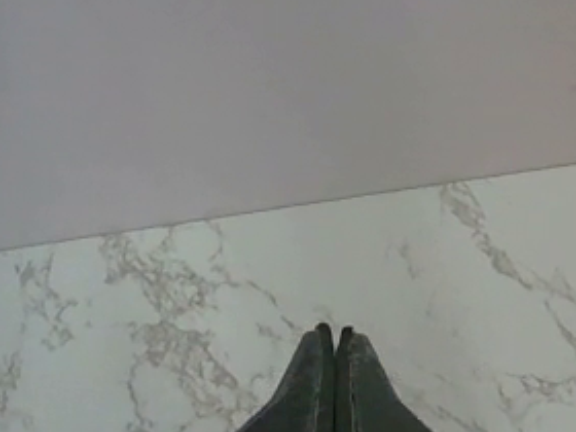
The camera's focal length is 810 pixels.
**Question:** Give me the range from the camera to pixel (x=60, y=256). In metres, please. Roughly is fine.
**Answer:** 0.36

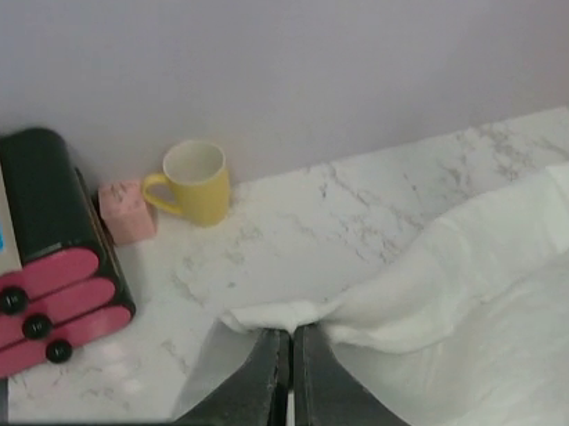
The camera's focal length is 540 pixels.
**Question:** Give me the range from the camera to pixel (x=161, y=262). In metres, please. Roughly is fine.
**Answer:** 0.74

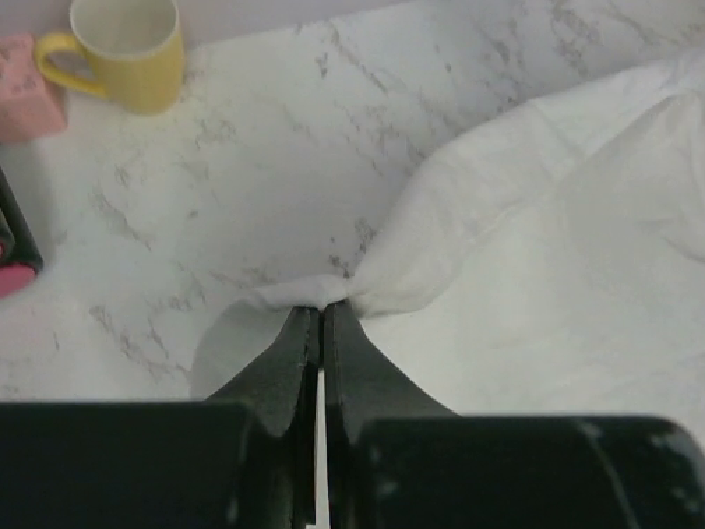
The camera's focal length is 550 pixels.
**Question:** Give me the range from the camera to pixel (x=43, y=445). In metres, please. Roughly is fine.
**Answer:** 0.03

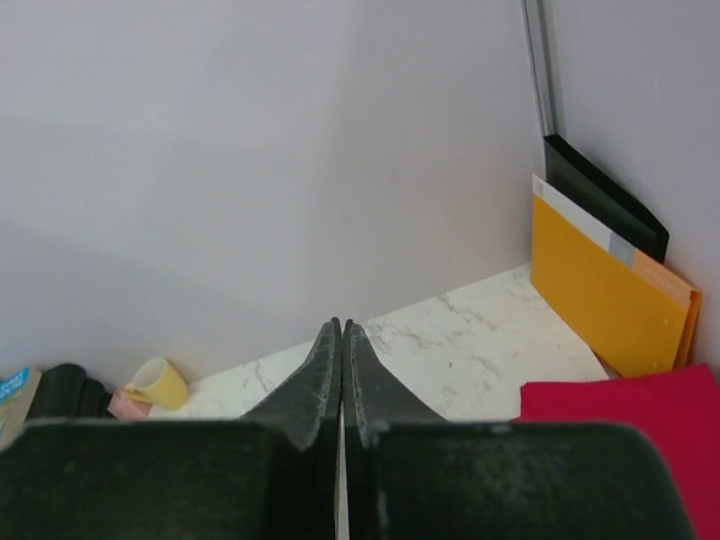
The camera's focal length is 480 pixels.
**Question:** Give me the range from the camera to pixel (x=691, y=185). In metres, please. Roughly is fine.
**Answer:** 0.48

